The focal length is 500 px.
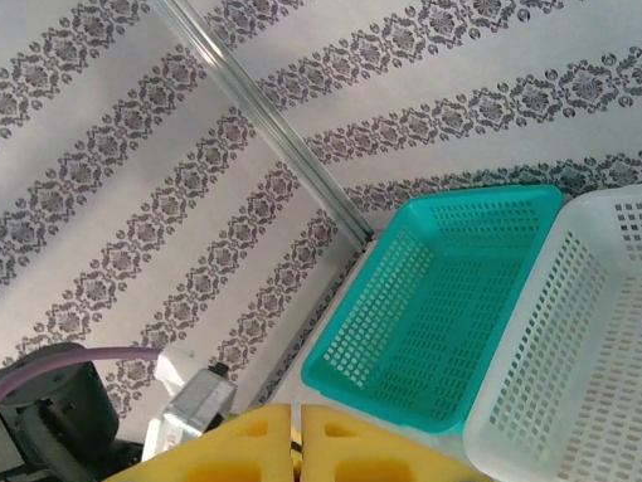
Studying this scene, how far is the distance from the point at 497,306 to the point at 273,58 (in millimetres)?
508

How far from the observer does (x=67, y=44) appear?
2.299ft

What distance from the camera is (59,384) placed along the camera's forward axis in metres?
0.275

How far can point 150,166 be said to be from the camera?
78.5 centimetres

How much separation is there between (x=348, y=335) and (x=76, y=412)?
0.483 metres

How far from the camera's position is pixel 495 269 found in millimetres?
739

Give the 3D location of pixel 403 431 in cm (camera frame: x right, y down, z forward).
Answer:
(10.7, 24.8, 65.0)

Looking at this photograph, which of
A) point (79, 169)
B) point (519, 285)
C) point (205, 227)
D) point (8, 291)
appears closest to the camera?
point (519, 285)

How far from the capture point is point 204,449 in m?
0.072

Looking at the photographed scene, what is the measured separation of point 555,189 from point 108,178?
2.065 feet

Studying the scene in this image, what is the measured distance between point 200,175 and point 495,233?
0.482 meters

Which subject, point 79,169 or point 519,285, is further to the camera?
point 79,169

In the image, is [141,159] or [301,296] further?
[301,296]

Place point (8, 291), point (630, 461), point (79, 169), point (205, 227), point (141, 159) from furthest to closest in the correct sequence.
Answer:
point (205, 227), point (141, 159), point (79, 169), point (8, 291), point (630, 461)

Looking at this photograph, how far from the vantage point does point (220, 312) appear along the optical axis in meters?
0.872

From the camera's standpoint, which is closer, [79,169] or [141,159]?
[79,169]

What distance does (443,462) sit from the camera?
7.1cm

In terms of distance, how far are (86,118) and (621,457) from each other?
0.782m

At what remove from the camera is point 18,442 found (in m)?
0.277

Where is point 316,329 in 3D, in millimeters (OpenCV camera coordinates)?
(-9, 162, 914)

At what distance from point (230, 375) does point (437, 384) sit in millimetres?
394

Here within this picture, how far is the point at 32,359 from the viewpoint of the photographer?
1.012 ft

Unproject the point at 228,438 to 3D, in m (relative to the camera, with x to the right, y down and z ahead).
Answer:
(-0.014, 0.031, 0.076)
